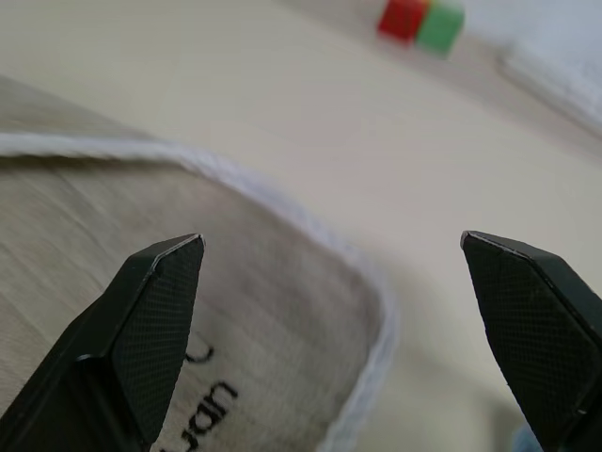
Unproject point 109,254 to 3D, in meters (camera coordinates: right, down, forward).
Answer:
(-0.076, 0.012, 0.147)

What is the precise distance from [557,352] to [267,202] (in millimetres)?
143

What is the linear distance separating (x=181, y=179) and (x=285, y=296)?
0.079 m

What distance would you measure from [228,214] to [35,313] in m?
0.085

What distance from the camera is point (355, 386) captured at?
13.8 centimetres

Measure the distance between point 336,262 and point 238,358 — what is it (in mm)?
63

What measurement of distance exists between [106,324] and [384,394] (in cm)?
11.0

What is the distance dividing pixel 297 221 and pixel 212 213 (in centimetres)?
4.2

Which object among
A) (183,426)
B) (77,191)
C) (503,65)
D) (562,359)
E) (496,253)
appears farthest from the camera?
(503,65)

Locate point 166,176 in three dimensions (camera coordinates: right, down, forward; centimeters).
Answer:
(-6.5, -2.4, 18.2)

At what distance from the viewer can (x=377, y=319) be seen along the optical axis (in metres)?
0.157

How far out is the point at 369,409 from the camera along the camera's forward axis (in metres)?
0.133

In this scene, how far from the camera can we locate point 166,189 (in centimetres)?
17.7

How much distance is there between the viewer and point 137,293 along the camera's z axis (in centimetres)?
6.6

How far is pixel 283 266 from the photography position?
6.55 inches

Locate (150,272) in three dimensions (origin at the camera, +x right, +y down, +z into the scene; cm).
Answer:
(-2.8, 0.9, 7.1)

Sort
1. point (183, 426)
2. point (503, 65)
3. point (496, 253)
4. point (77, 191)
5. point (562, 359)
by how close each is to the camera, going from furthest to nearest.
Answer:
point (503, 65)
point (77, 191)
point (183, 426)
point (496, 253)
point (562, 359)

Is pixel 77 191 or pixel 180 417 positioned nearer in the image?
pixel 180 417

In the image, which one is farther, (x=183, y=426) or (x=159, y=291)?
(x=183, y=426)

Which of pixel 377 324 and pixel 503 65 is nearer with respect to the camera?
pixel 377 324

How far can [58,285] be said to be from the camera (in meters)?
0.134

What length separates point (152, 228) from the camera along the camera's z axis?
0.528 feet

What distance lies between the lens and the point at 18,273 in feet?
0.437
